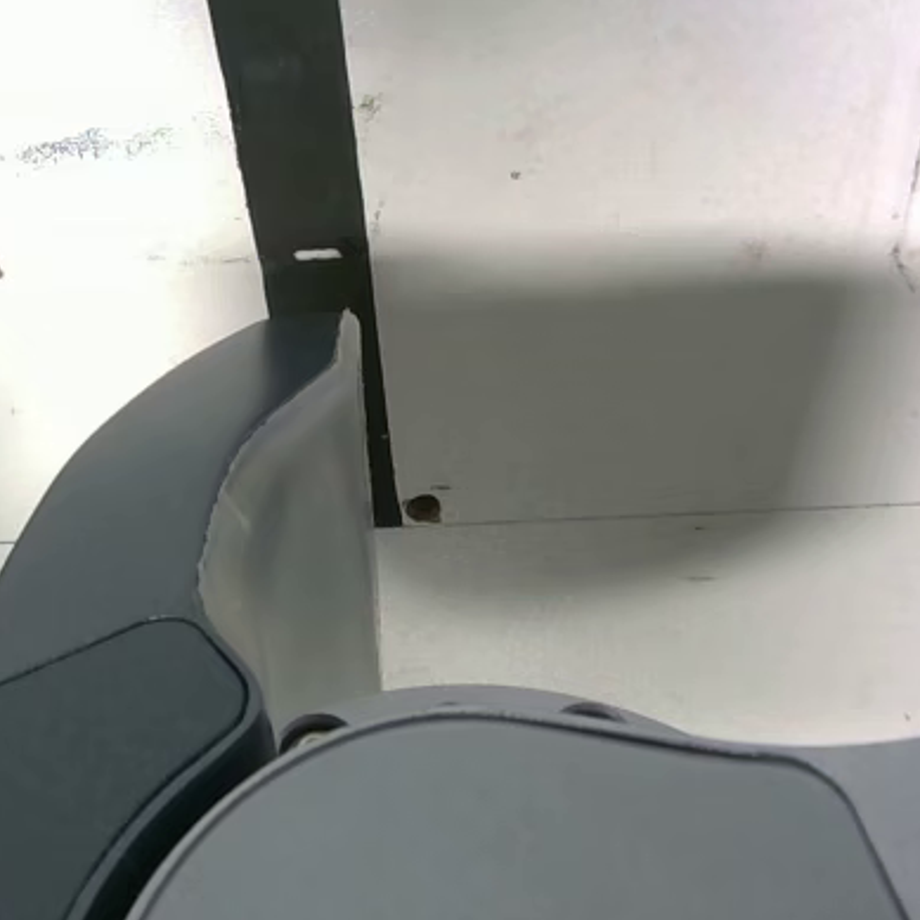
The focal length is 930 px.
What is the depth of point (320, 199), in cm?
15.9
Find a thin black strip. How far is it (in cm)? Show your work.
Pixel: (284, 126)
Opposite edges: (244, 191), (358, 170)
Span in the image = sqrt((358 - 244)^2 + (191 - 170)^2) = 116 px
Physical span ≈ 2.0 cm
Distance = focal length * physical span / span in the image = 930 * 2.0 / 116 = 16.0 cm
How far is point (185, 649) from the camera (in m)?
0.07
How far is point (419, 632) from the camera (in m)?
0.23
